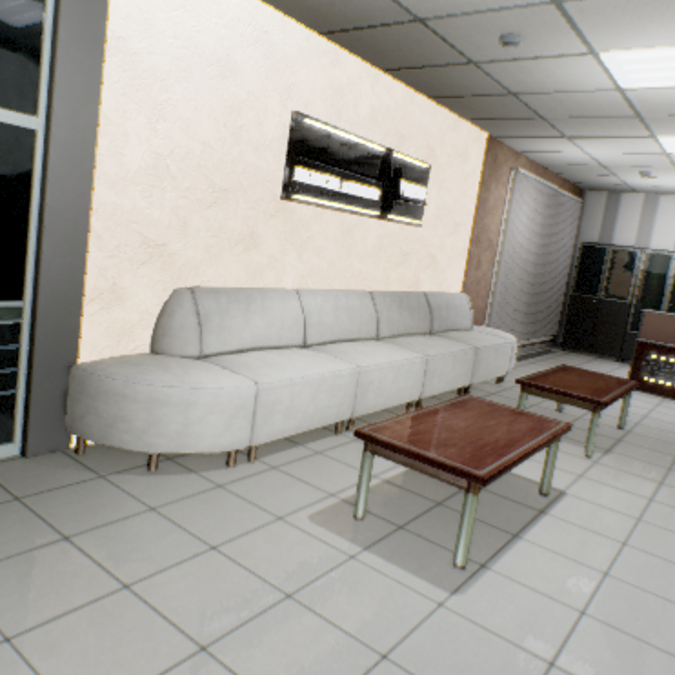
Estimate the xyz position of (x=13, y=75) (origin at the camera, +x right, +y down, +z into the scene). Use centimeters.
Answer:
(-181, -147, 311)

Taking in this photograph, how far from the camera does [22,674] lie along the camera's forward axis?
1985 mm

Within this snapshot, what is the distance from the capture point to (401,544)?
326 cm

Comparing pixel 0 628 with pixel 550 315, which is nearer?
pixel 0 628

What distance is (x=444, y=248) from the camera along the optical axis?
301 inches

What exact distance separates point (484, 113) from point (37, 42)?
512 cm

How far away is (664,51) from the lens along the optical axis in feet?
14.3

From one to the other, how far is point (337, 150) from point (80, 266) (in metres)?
2.72

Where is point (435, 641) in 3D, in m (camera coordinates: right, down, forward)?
(0.40, 1.26, 2.52)

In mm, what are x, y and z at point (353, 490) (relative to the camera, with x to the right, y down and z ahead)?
(97, 988, 3865)

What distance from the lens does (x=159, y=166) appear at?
154 inches

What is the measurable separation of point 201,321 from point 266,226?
1153mm

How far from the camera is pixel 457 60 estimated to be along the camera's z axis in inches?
200

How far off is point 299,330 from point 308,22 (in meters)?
2.53

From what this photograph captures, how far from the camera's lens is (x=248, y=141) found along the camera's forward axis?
451cm

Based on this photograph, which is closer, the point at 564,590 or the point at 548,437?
the point at 564,590

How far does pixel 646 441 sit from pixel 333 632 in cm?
486

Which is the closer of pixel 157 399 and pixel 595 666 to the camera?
pixel 595 666

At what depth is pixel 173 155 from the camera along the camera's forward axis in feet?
13.1

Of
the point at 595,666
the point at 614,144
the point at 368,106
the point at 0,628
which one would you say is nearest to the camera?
the point at 0,628

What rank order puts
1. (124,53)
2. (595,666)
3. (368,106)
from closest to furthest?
1. (595,666)
2. (124,53)
3. (368,106)

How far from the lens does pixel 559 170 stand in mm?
10088

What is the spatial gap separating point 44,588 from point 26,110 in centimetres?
254
